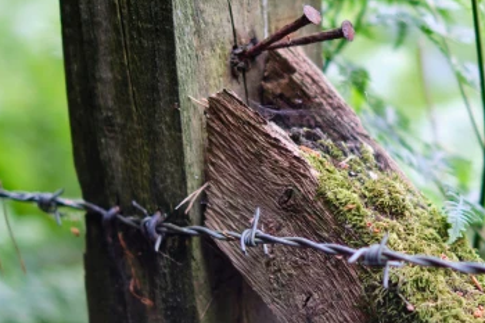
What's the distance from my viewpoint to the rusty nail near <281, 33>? Looks like 588 millimeters.
